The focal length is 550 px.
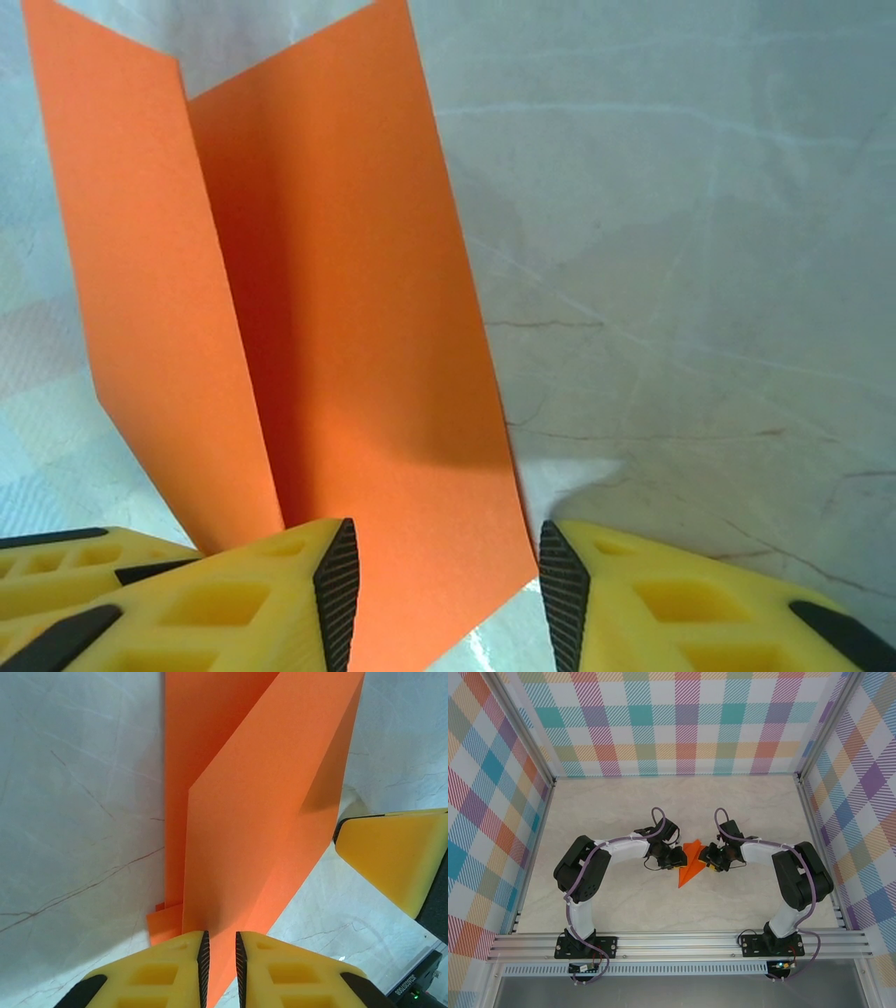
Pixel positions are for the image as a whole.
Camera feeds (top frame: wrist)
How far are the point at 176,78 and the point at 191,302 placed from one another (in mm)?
38

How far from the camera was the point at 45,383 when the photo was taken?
0.22 metres

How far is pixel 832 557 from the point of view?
66 millimetres

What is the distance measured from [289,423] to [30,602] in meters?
0.07

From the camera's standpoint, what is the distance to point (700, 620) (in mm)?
68

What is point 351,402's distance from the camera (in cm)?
10.5

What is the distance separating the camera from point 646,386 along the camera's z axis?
0.233 feet

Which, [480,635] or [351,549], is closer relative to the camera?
[351,549]

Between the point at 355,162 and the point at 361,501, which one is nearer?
the point at 355,162

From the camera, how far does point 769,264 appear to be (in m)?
0.06

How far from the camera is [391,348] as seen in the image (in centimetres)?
9.4

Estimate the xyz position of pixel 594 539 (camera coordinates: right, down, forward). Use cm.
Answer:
(2.2, 2.9, 7.9)

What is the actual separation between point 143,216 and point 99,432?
14.5 cm

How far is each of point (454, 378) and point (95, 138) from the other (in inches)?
3.00

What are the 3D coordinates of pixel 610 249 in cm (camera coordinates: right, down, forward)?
(2.1, -1.1, 6.7)

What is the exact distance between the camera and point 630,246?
0.07 m

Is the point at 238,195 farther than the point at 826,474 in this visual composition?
Yes
